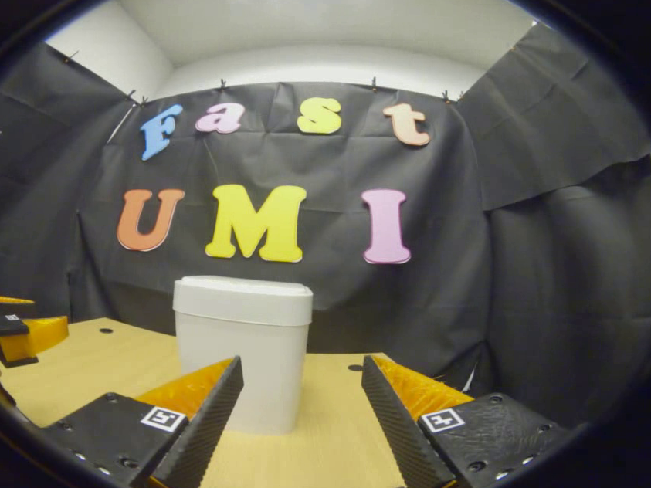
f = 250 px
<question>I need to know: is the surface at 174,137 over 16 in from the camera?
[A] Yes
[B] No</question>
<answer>A</answer>
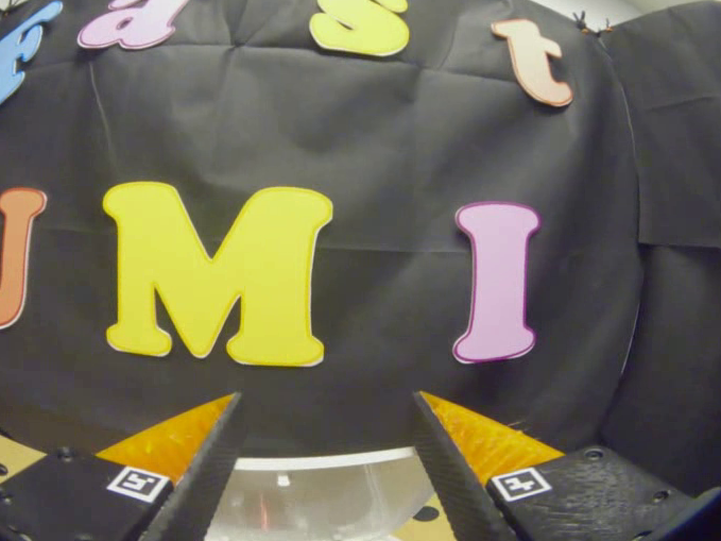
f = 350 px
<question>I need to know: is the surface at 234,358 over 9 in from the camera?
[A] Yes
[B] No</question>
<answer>A</answer>
